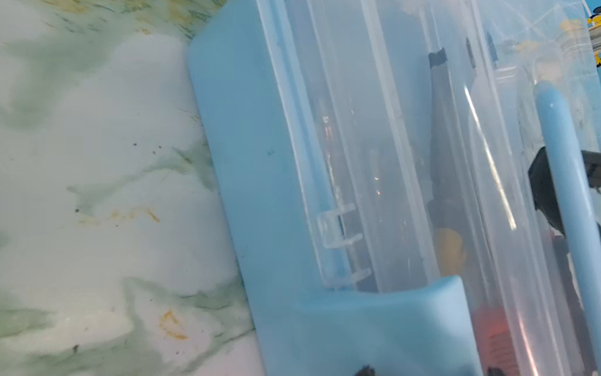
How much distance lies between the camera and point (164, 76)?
0.18 metres

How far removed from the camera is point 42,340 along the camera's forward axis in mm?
150

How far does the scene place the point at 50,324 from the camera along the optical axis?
0.15 meters

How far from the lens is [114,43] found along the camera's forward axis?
17.1 centimetres

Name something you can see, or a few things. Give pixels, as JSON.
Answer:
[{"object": "blue latch", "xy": [390, 324]}]

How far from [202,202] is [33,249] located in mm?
50

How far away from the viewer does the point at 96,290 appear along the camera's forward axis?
0.519 feet

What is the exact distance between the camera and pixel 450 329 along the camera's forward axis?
8.4 cm

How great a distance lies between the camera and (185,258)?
6.86 inches

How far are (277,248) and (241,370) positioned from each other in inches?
2.26

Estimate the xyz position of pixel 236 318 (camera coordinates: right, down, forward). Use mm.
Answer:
(-22, 49, 182)

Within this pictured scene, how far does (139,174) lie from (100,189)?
12mm

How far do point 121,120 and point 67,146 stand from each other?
0.058ft

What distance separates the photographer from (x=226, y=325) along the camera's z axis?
17.9 cm

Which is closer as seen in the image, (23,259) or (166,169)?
(23,259)

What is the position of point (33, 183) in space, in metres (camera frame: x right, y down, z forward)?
(-0.076, -0.002, 0.154)
